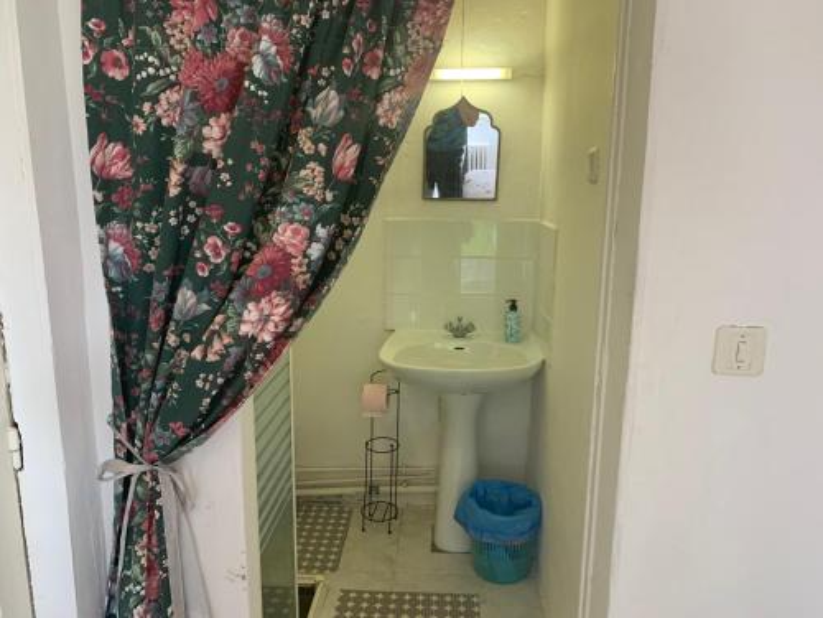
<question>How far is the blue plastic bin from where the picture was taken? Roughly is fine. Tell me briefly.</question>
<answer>It's 2.9 metres away.</answer>
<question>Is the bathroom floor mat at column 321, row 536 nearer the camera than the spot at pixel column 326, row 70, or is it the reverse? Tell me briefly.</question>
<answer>The spot at pixel column 326, row 70 is nearer.</answer>
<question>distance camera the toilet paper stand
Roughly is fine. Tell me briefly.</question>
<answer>Its depth is about 3.4 metres.</answer>
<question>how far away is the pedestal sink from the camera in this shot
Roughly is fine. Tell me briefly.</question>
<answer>The pedestal sink sits about 3.0 metres away.</answer>
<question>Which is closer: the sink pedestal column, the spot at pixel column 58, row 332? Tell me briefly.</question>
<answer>The spot at pixel column 58, row 332.</answer>
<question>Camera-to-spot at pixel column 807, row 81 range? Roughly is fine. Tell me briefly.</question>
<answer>Roughly 1.8 metres from the viewpoint.</answer>
